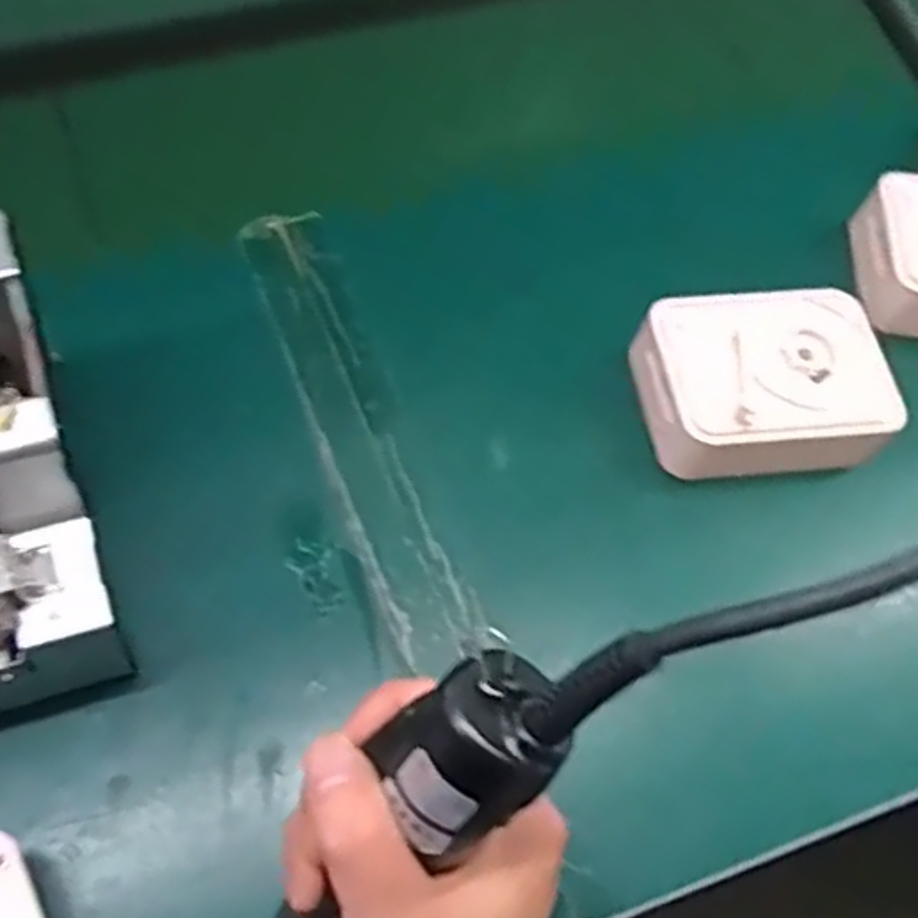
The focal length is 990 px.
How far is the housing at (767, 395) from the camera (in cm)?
57.0
